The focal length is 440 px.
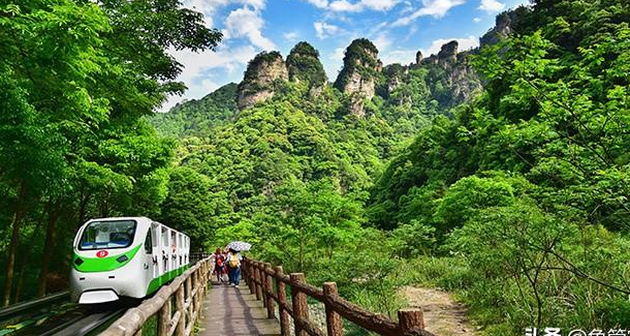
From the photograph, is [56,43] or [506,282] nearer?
[56,43]

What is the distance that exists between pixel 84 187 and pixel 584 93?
48.2 feet

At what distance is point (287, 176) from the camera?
6638cm

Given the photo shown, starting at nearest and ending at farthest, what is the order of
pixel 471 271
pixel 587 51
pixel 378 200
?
pixel 587 51, pixel 471 271, pixel 378 200

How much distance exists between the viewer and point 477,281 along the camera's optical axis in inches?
455

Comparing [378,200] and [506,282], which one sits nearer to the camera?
[506,282]

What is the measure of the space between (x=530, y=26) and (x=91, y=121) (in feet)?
126

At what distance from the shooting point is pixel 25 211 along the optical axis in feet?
46.6

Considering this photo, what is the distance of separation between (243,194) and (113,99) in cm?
5745

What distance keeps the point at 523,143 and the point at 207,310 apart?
783 centimetres

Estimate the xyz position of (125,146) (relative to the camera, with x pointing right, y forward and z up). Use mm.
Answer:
(-5211, 12384, 603)

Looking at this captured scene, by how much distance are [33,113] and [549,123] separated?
7025 millimetres

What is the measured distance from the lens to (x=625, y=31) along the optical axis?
13.9 ft

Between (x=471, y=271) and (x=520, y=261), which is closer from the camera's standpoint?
(x=520, y=261)

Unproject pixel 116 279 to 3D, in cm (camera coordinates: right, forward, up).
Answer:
(-394, 902, -221)

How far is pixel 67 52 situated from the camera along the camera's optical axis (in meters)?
5.02

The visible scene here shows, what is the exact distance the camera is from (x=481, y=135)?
5.56 metres

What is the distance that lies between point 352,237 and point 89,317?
8114mm

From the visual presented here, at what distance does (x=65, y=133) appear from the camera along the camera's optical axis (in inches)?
393

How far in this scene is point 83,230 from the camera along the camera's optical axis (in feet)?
31.5

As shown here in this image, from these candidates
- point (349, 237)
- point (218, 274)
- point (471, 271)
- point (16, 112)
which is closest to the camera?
point (16, 112)

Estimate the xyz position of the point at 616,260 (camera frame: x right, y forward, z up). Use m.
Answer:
(4.63, 6.69, -1.41)

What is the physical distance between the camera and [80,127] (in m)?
8.96
